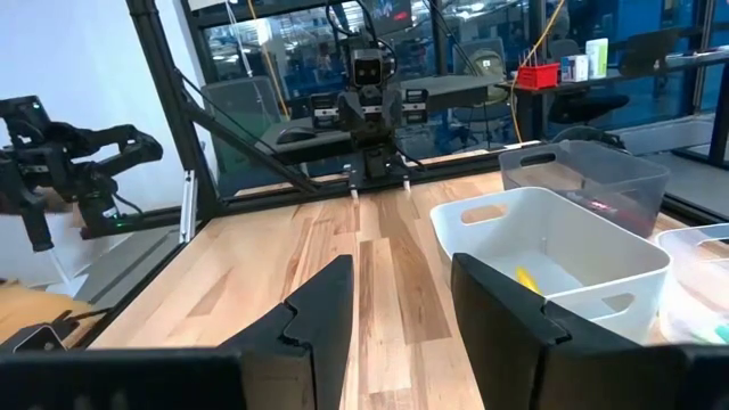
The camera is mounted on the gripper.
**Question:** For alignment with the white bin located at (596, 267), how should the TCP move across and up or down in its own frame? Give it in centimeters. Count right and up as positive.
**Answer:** +20.0, -11.9

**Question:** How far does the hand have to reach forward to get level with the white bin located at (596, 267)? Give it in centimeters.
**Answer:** 20.7

